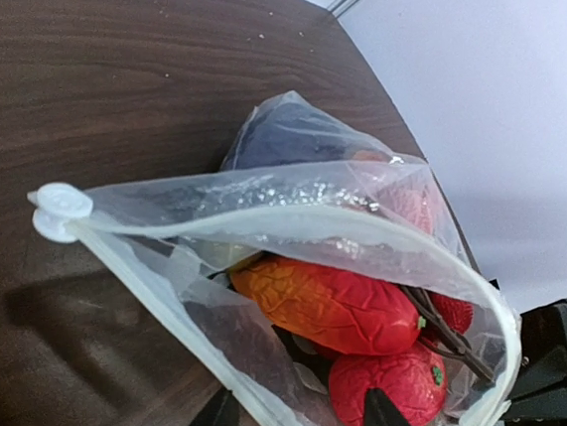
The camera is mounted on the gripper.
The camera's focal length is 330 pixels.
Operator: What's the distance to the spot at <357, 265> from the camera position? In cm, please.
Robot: 13.4 centimeters
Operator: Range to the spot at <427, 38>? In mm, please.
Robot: 586 millimeters
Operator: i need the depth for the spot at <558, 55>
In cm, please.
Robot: 43.1 centimeters
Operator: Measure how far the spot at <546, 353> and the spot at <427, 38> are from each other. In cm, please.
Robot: 64.6 centimeters
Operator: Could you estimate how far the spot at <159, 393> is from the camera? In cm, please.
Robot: 14.8 centimeters
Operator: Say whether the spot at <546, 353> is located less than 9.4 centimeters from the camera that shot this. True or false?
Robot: false
